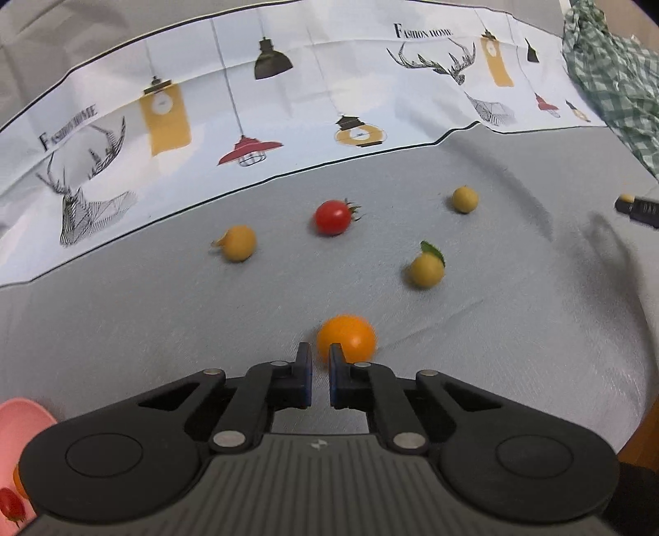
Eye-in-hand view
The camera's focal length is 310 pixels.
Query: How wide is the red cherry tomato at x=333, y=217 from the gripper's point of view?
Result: 3.4 centimeters
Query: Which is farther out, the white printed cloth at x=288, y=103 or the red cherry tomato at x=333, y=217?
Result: The white printed cloth
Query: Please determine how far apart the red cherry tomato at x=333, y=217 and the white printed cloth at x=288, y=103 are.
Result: 23.7 centimeters
